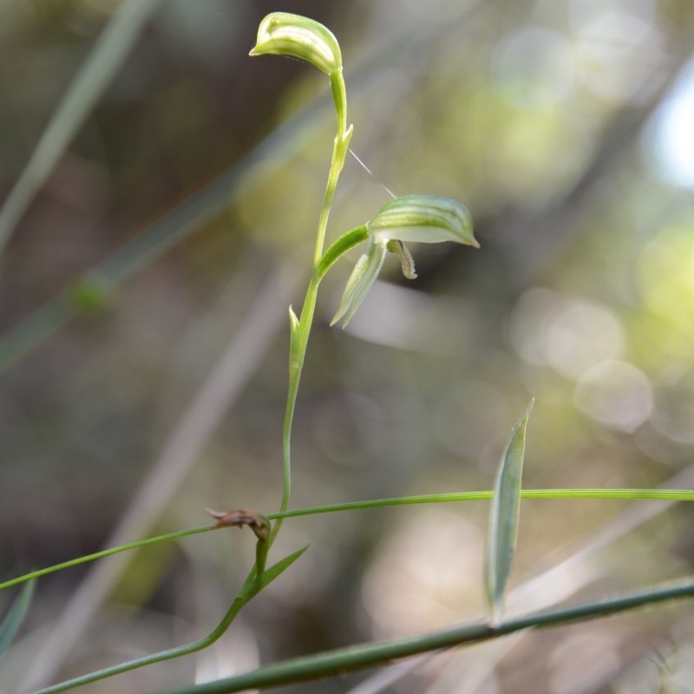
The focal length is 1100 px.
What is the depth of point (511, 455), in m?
0.14
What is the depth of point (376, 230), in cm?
16.0
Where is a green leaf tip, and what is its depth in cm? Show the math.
Position in the image: (505, 518)
Edge pixels: (491, 620), (531, 400)
Size in the image = √((531 - 491)² + (620 - 400)²) = 224 px
Physical size ≈ 2.8 cm
Distance from the camera = focal length × physical size / size in the image = 1100 × 2.8 / 224 = 13.8 cm
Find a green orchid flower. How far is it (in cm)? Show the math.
Position in the image: (394, 238)
Edge pixels: (331, 320), (458, 202)
Size in the image = √((458 - 331)² + (320 - 202)²) = 173 px
Physical size ≈ 2.5 cm
Distance from the camera = focal length × physical size / size in the image = 1100 × 2.5 / 173 = 15.9 cm
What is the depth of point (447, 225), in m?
0.16
